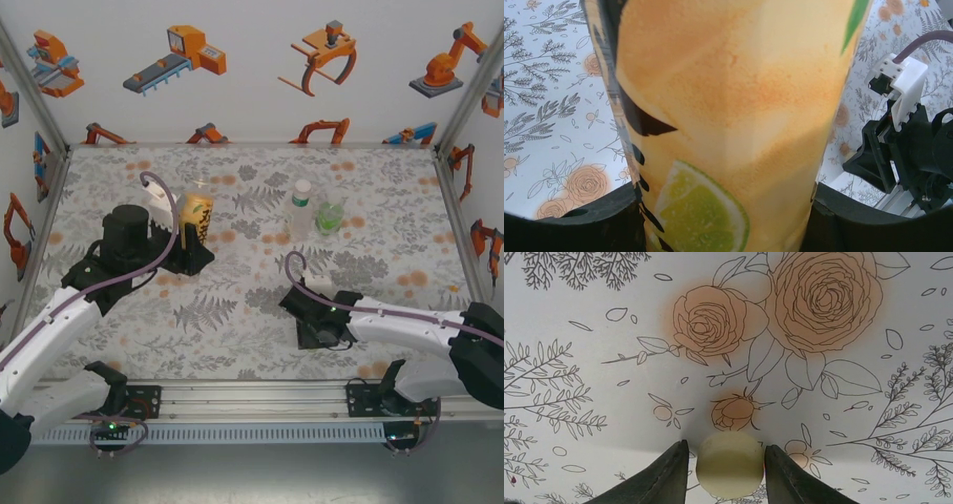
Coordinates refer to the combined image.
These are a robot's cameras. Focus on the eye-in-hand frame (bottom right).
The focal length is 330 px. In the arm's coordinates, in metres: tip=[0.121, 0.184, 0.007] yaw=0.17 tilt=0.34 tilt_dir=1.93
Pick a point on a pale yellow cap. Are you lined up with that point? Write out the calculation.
Pale yellow cap: pixel (730, 464)
Where the gripper would land: (725, 450)
Error right in the picture ≈ 0.002 m
Error up in the picture ≈ 0.002 m
Picture right, in the arm's axes = (cos(yaw), sin(yaw)) = (cos(0.17), sin(0.17)) = (0.986, 0.169)
Picture up, in the arm's axes = (-sin(yaw), cos(yaw)) = (-0.169, 0.986)
Move = error right × picture right + error up × picture up = 0.002 × (0.986, 0.169) + 0.002 × (-0.169, 0.986) = (0.002, 0.002) m
Target = tip + move = (0.121, 0.184) + (0.002, 0.002) = (0.123, 0.186) m
Length of the move = √(0.002² + 0.002²) = 0.003 m
Lined up (within 0.02 m)? 0.003 < 0.02, so yes
